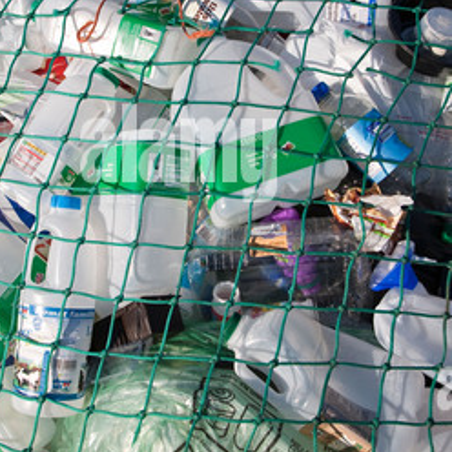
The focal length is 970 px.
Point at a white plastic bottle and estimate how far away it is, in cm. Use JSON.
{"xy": [57, 312], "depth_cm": 104.9}
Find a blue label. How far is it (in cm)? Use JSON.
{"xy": [53, 352], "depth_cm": 103.7}
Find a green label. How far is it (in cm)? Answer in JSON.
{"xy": [267, 155], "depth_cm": 110.7}
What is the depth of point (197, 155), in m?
1.129
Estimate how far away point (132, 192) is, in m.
1.113
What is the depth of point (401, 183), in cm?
117.5
